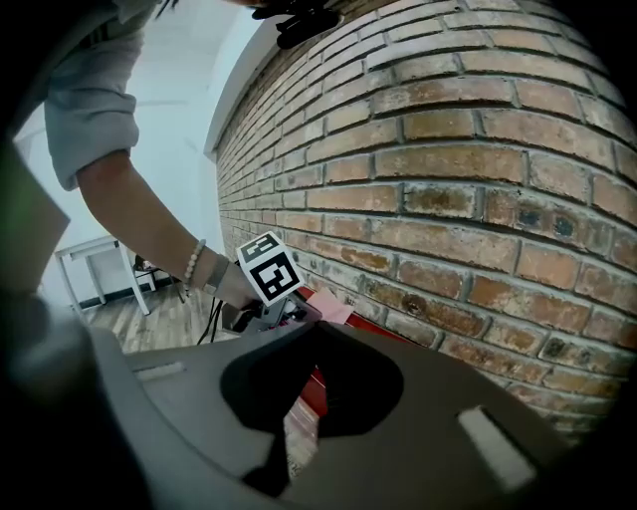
<question>Please tell me the depth of the spot at pixel [256, 321] as seen from the camera.
[a] 21 cm [b] 32 cm [c] 14 cm</question>
<answer>a</answer>
<question>Using depth, how far is the spot at pixel [198, 151] from the spot at pixel [256, 321]?
[a] 280 cm [b] 138 cm [c] 196 cm</question>
<answer>c</answer>
<question>Between the spot at pixel [297, 112] and the spot at pixel [258, 150], what's closest to the camera?
[a] the spot at pixel [258, 150] [b] the spot at pixel [297, 112]</question>
<answer>b</answer>
<question>How far does the spot at pixel [198, 151] lie from the point of view of this shot?
[a] 31 cm [b] 60 cm [c] 236 cm [d] 119 cm</question>
<answer>d</answer>
<question>Range to the cloth at pixel [328, 308]?
[a] 7 cm [b] 30 cm [c] 14 cm</question>
<answer>b</answer>
